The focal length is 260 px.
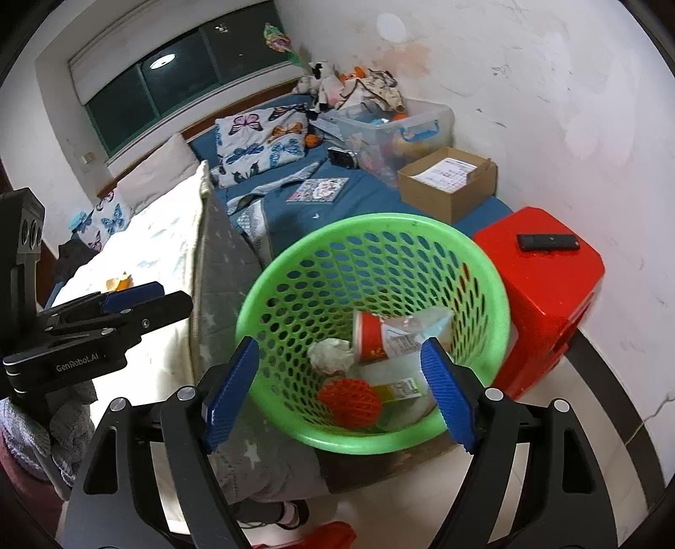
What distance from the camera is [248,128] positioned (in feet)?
4.382

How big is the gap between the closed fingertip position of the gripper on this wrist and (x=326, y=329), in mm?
275

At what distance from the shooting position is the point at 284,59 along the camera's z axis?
1.774 metres

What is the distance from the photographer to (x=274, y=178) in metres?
1.246

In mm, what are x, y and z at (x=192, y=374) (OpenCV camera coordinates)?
(-131, 91, 192)

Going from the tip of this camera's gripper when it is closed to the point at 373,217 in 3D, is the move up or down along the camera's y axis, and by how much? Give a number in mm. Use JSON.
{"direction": "up", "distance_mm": 105}

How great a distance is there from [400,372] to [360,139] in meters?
0.805

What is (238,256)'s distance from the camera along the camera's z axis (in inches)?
21.90

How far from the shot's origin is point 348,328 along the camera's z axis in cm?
43.2

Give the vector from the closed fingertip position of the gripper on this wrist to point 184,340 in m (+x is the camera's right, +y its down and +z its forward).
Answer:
(-0.155, 0.031, 0.089)

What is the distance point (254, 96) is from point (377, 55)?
3.626 feet

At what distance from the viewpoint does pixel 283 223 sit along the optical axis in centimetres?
89.4

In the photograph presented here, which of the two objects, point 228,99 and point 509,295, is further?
point 228,99

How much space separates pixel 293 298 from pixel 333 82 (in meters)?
1.427

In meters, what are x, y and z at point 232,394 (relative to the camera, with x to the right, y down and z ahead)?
(-0.039, 0.045, 0.082)

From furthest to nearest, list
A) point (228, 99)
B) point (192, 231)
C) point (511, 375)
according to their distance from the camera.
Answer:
point (228, 99) > point (511, 375) > point (192, 231)

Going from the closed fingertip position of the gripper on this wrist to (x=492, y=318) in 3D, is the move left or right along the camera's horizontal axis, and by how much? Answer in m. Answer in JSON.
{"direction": "right", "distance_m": 0.132}

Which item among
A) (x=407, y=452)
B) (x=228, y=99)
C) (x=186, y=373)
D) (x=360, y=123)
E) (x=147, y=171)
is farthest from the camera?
(x=228, y=99)

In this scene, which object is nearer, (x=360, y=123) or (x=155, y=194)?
(x=360, y=123)

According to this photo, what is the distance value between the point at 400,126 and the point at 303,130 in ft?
3.055

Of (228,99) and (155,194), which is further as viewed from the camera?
(228,99)

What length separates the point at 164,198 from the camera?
550 millimetres

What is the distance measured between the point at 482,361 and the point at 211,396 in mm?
189

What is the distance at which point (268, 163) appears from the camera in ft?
4.394

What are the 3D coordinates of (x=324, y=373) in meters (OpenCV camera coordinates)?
(-0.021, 0.138, 0.335)

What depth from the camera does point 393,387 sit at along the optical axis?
0.287m

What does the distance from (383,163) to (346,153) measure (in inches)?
10.11
